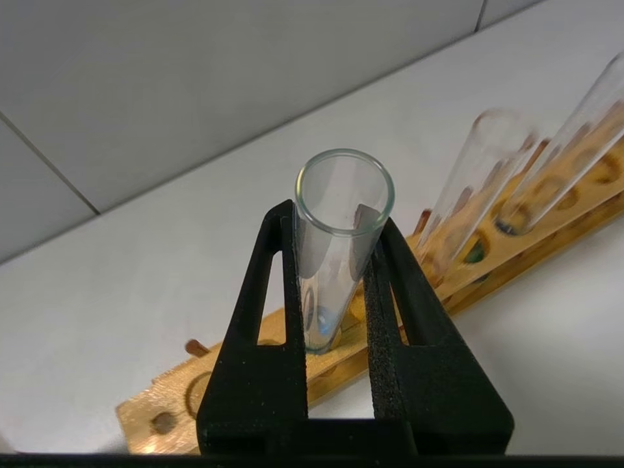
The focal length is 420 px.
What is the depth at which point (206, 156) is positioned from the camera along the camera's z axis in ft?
1.183

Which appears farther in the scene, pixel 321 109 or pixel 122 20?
pixel 321 109

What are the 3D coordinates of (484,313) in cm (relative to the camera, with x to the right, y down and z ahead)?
(11.6, 5.4, 29.0)

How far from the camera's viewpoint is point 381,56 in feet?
1.239

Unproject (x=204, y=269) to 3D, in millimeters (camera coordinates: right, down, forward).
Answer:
(-83, 27, 318)

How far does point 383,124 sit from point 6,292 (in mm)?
343

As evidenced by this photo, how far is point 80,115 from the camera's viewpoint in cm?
27.5

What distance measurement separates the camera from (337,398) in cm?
26.9

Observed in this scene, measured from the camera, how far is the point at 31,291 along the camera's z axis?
1.049 feet

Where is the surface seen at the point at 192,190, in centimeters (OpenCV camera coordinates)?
(-10.3, -3.8, 35.4)

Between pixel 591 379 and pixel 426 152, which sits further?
pixel 426 152

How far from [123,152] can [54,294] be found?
0.124 metres

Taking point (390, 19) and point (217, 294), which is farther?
point (390, 19)

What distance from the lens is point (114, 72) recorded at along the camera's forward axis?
0.868ft

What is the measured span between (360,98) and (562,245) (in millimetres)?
205

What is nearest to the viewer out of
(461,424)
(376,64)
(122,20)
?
(461,424)

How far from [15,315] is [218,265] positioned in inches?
6.39

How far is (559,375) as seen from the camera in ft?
0.882

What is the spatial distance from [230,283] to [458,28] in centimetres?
31.8

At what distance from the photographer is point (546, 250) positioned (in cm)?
30.1

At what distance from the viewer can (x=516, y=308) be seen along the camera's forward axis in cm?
29.0

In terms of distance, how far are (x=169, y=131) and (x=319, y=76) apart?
0.134 m

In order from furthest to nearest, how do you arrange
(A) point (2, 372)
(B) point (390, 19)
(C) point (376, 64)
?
(C) point (376, 64), (B) point (390, 19), (A) point (2, 372)
